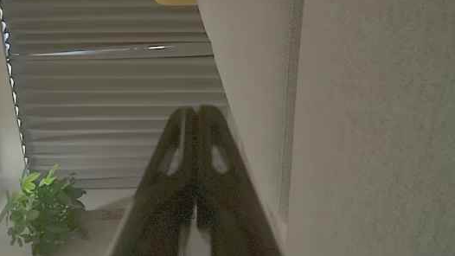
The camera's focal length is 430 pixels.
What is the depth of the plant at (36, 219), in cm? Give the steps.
Real size ≈ 57.8 cm
Endpoints: (10, 221), (80, 217)
Size in the image = sqrt((80 - 10)^2 + (221 - 217)^2) = 70 px
Distance from the camera = focal length * real size / size in the image = 430 * 57.8 / 70 = 355.1 cm
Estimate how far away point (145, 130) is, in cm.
424.0
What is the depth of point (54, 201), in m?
3.628
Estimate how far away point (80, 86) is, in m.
4.058
